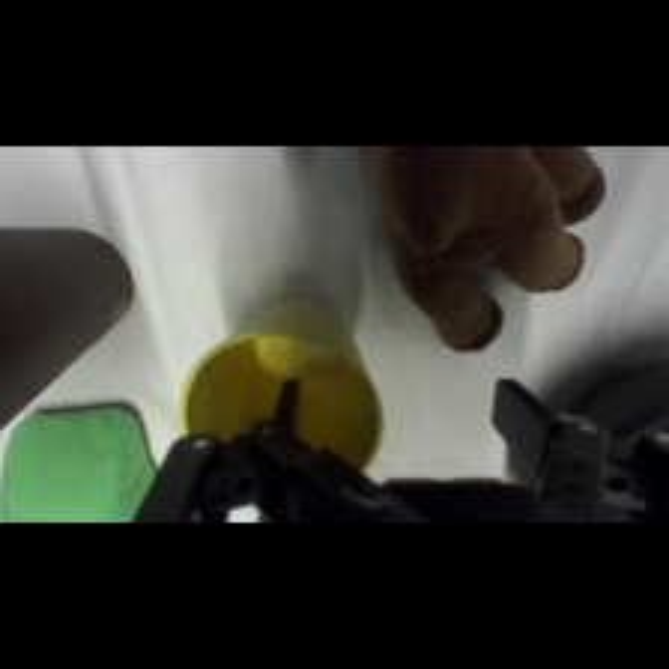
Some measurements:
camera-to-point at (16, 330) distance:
121 mm.
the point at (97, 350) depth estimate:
219 mm.
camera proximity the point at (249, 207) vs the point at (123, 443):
The point at (249, 207).
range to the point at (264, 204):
186 mm.
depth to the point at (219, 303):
206 mm.
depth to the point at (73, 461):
214 mm.
